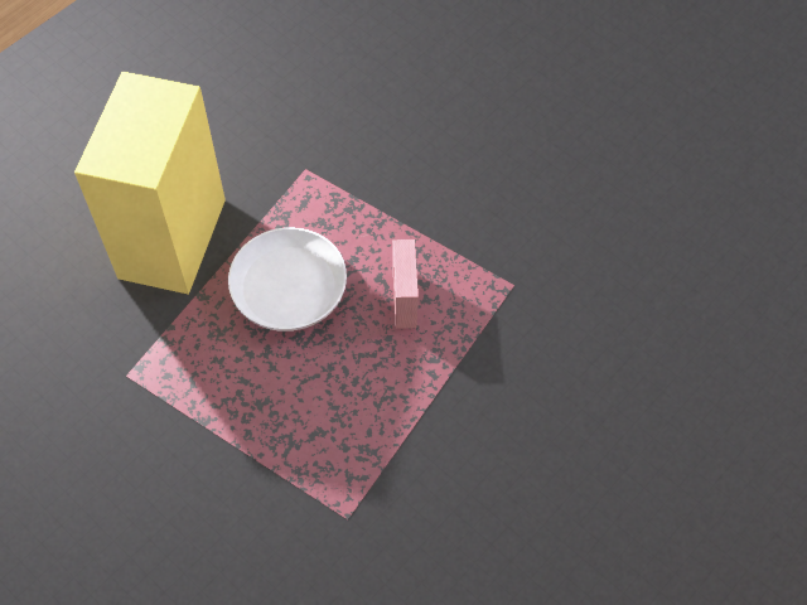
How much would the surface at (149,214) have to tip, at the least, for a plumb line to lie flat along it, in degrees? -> 0
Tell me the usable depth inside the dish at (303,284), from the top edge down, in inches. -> 0.7
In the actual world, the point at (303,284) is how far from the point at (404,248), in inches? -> 4.8
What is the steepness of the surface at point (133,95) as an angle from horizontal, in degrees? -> 0
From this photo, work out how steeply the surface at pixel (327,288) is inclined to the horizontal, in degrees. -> 1
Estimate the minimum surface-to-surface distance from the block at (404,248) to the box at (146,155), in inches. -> 8.0
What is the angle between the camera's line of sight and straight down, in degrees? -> 30
